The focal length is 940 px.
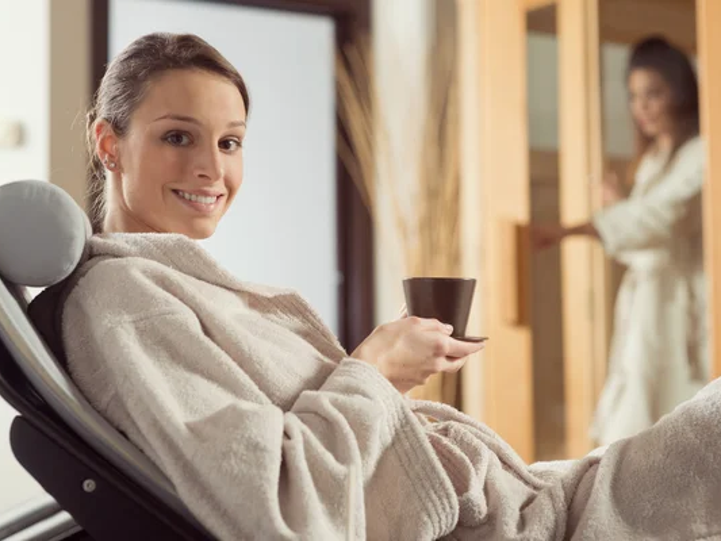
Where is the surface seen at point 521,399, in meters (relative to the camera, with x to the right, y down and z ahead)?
(0.57, 0.46, 3.33)

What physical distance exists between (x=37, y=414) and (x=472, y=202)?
104 inches

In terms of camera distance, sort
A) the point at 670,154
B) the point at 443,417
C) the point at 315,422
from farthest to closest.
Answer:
the point at 670,154 > the point at 443,417 > the point at 315,422

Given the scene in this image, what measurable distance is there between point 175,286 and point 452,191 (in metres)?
2.70

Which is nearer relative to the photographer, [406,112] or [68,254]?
[68,254]

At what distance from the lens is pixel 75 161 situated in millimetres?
3347

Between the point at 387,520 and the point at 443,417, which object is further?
the point at 443,417

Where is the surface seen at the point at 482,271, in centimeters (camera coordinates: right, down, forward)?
(45, 0, 343)

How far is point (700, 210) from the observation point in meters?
2.87

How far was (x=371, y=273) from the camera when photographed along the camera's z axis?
4117 millimetres

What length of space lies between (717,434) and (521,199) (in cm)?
229

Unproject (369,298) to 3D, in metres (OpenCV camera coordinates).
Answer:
(0.04, 0.12, 4.07)

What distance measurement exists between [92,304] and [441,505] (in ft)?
1.48

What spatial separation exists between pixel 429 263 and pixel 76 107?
147 cm

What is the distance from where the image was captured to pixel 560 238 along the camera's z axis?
325 centimetres

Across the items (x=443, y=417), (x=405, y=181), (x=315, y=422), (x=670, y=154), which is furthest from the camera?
(x=405, y=181)

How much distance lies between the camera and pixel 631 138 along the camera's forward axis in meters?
3.07

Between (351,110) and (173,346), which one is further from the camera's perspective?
(351,110)

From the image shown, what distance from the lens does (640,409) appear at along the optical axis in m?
2.99

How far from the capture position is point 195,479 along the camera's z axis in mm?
953

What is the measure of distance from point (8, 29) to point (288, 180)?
1.30 m

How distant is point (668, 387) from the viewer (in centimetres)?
291

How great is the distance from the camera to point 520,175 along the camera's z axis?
3.34 meters
